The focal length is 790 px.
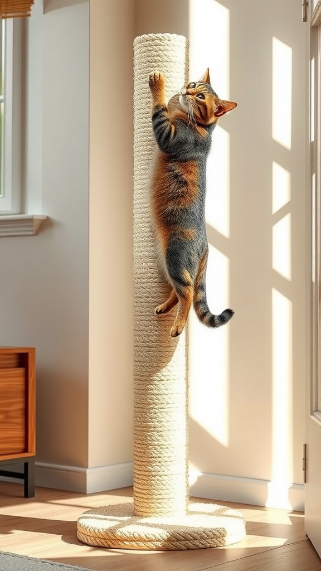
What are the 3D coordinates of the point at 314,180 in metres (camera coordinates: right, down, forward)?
(0.42, -0.29, 2.17)

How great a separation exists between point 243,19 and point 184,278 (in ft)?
3.57

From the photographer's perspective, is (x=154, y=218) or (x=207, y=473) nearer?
(x=154, y=218)

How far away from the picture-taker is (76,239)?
9.52ft

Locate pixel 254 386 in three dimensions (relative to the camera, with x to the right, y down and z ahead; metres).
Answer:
(0.32, 0.34, 2.68)

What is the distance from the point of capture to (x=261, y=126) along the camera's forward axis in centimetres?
269

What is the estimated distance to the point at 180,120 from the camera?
85.2 inches

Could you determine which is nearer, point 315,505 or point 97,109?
point 315,505

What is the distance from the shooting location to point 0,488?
2.90 metres

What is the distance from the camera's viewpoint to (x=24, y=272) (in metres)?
3.05

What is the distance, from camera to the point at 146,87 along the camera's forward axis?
2309mm

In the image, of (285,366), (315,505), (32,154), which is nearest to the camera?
(315,505)

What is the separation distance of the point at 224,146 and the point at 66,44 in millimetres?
721

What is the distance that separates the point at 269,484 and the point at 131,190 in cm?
121

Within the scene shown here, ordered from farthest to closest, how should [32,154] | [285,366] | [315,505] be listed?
[32,154] → [285,366] → [315,505]

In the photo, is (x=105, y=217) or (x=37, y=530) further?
(x=105, y=217)

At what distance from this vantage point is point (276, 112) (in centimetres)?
265

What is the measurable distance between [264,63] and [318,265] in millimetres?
908

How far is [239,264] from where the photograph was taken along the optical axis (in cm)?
272

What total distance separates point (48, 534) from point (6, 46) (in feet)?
6.23

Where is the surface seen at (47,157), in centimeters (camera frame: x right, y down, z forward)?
(-43, -48, 300)

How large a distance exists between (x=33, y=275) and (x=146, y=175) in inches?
35.6

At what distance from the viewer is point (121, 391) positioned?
2.98 m
